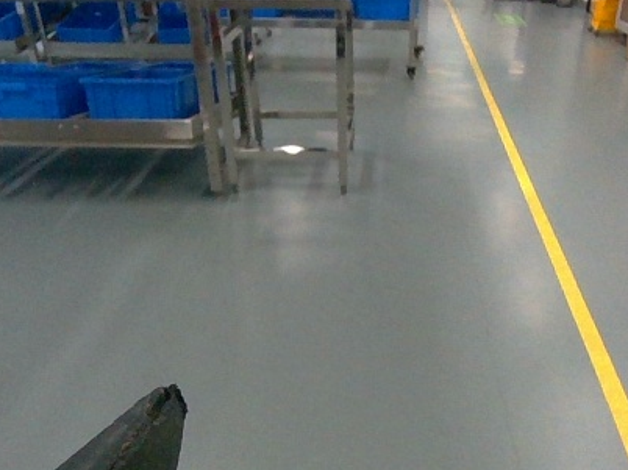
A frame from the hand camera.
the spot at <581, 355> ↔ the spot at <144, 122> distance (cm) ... 175.0
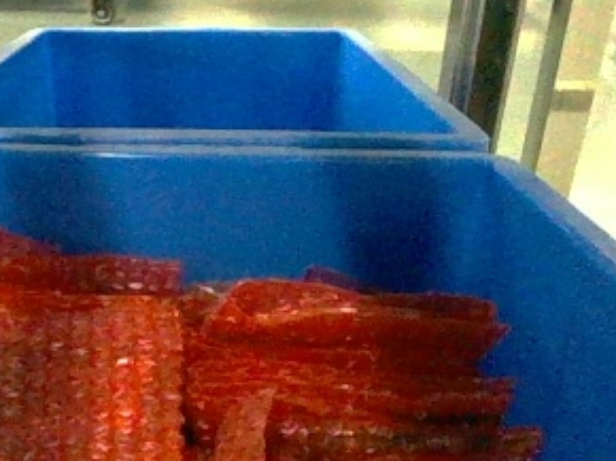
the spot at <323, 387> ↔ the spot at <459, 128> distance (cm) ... 23.0
